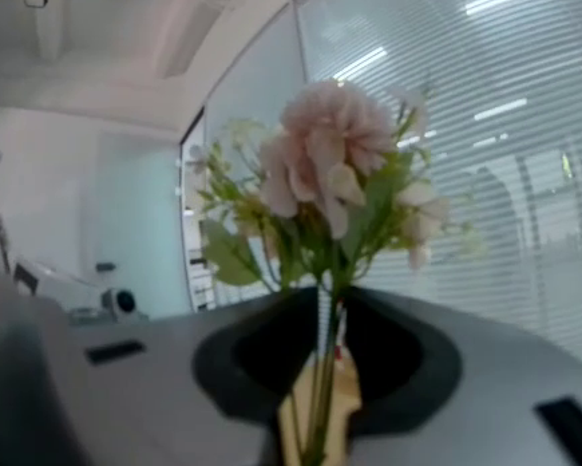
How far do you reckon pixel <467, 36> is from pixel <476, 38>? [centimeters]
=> 2.6
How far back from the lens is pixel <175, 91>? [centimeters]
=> 215.2
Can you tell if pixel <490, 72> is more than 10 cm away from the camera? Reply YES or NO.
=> YES
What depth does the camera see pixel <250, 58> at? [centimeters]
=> 94.7
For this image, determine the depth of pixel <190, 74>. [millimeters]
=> 1935
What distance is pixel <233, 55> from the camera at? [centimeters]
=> 107.3
